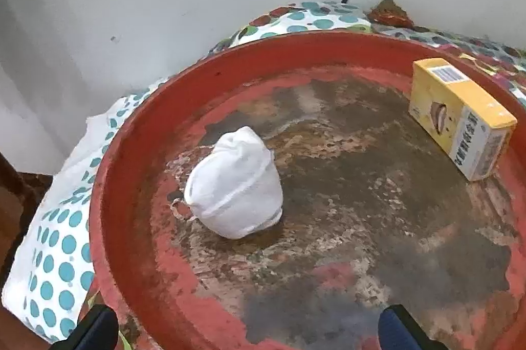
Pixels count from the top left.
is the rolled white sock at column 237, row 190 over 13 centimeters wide no
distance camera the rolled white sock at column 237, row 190 15.4 centimeters
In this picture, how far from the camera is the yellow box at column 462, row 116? 16.5 centimeters
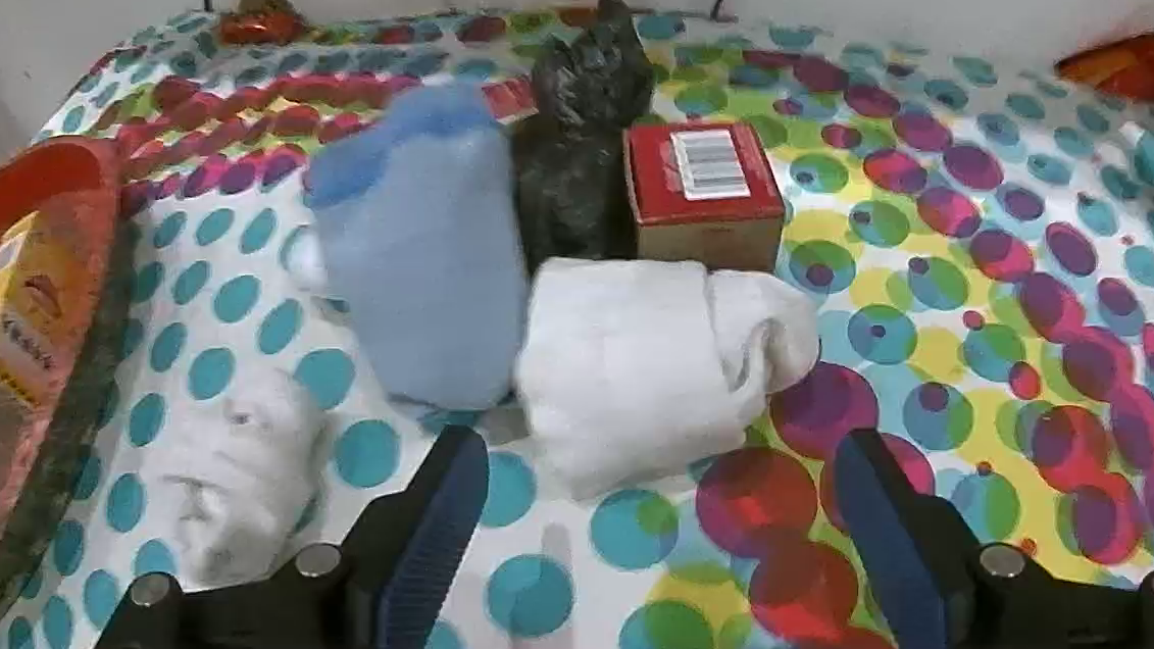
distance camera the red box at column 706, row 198 18.2 centimeters
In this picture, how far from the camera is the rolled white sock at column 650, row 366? 14.4 centimeters
